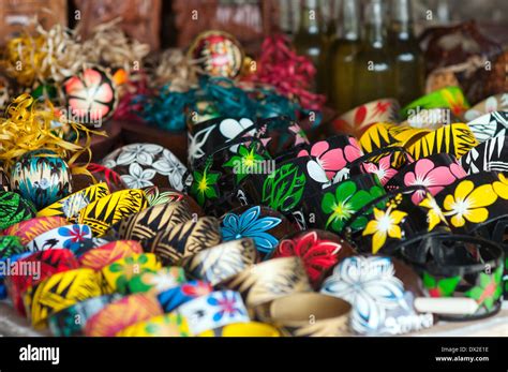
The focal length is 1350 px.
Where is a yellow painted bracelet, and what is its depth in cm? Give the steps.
Position in the image: (308, 315)
Opposite edges: (256, 311), (348, 317)
Span in pixels = √((348 - 256)² + (317 - 311)²) = 92 px
Real span ≈ 6.8 cm
Depth = focal length × real span / span in pixels = 1350 × 6.8 / 92 = 99.8 cm
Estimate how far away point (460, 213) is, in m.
1.11
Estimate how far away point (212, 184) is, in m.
1.22
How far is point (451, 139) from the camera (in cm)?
125.2
